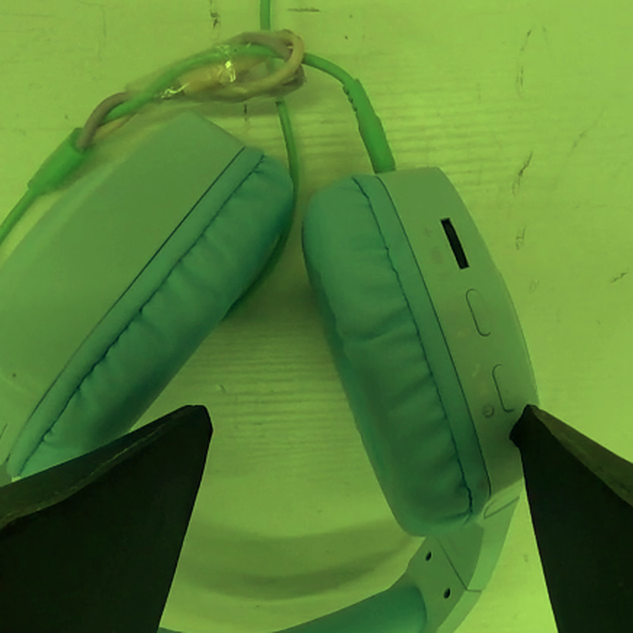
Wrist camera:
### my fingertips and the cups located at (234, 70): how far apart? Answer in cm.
13.9

